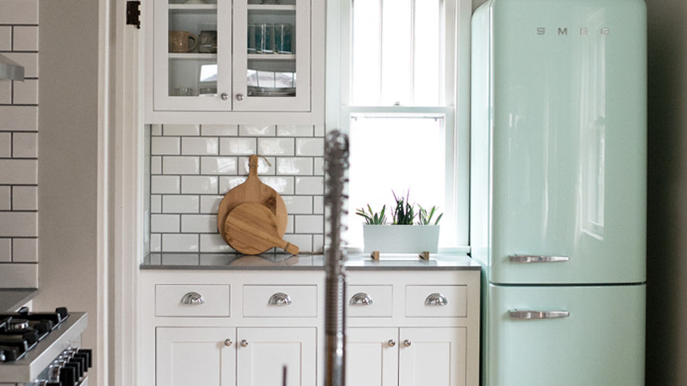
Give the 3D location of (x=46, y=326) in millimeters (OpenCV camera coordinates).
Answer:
(-745, 335, 2241)

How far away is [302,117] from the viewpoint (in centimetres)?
375

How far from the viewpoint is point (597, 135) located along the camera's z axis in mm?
3468

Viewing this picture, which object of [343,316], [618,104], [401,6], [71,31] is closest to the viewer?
[343,316]

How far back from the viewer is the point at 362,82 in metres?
4.15

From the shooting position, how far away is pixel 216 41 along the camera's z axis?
373cm

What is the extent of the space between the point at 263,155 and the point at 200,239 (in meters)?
0.47

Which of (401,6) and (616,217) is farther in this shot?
(401,6)

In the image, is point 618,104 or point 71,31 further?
point 618,104

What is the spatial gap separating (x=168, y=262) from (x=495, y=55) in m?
1.52

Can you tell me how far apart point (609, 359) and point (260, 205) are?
1.60 metres

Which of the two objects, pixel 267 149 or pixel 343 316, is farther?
pixel 267 149

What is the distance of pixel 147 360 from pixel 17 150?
1082 millimetres

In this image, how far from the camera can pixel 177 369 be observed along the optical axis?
3.55 meters

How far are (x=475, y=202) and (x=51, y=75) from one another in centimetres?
181

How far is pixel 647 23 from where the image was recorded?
3.77 metres

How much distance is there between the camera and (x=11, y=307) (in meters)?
2.56

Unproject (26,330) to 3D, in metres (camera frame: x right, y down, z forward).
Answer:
(-0.77, 0.33, 2.16)

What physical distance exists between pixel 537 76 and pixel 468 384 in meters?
1.23

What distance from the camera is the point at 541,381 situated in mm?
3500

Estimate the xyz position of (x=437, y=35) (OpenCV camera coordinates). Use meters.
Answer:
(0.42, -0.72, 4.14)

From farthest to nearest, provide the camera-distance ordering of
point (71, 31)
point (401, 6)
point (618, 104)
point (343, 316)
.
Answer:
point (401, 6) > point (618, 104) > point (71, 31) > point (343, 316)

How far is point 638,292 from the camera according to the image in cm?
351
